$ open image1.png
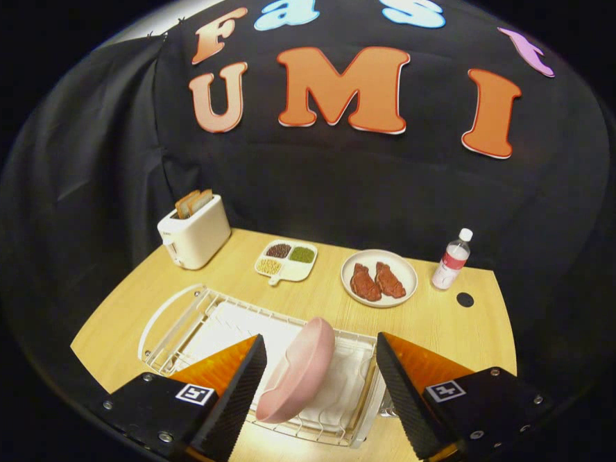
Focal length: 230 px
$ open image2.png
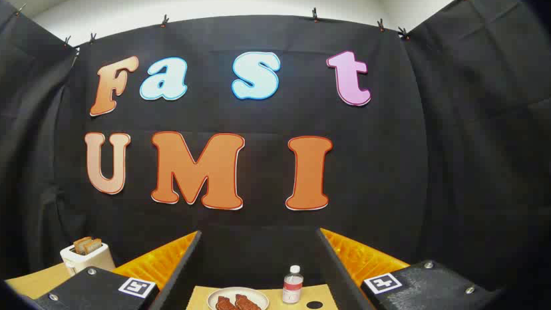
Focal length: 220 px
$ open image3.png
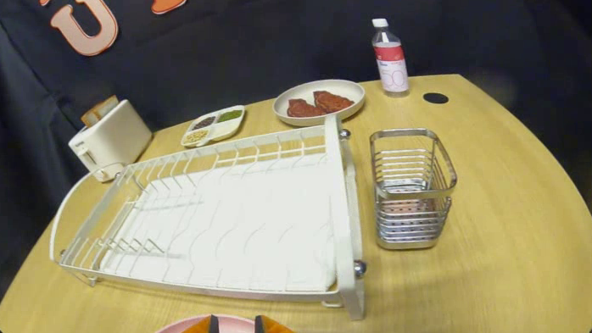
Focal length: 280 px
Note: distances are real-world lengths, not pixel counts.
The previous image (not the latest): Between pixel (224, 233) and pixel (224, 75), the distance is 0.675 metres.
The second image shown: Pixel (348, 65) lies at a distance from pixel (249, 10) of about 0.615 metres.
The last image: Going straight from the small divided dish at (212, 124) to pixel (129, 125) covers 0.234 metres.
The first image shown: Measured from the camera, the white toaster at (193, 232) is 0.541 metres away.
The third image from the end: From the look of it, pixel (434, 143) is 0.465 metres from the camera.
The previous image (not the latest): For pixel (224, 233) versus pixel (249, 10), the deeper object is pixel (249, 10).
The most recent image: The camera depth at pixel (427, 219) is 0.221 metres.
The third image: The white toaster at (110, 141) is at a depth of 0.548 metres.
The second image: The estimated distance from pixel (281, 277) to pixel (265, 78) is 0.867 metres.
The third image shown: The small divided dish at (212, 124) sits 0.620 metres from the camera.
